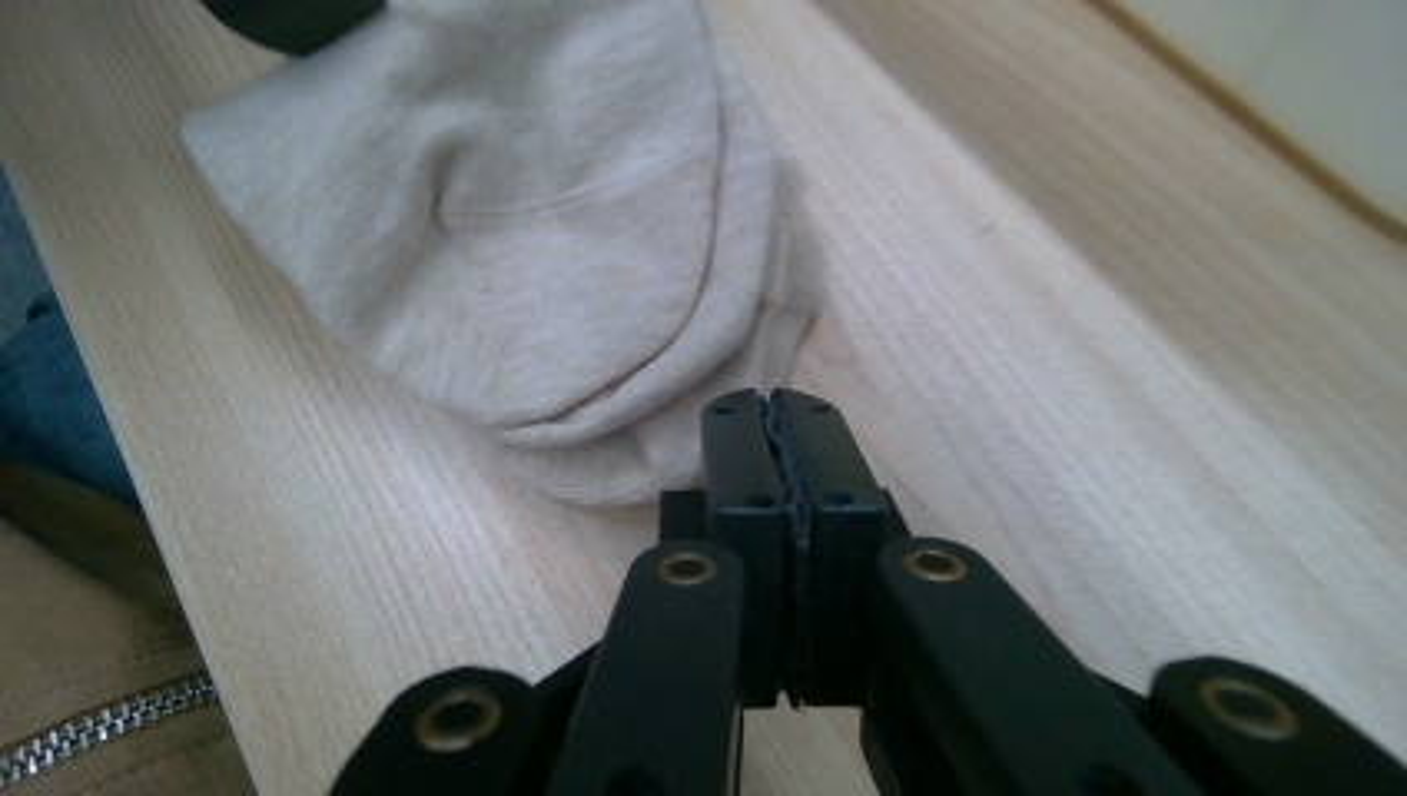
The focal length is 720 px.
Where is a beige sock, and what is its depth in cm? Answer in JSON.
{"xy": [496, 174], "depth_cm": 12.3}
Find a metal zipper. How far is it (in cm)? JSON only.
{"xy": [91, 731], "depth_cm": 14.6}
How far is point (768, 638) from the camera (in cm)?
6.6
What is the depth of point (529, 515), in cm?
12.7
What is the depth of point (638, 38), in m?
0.123
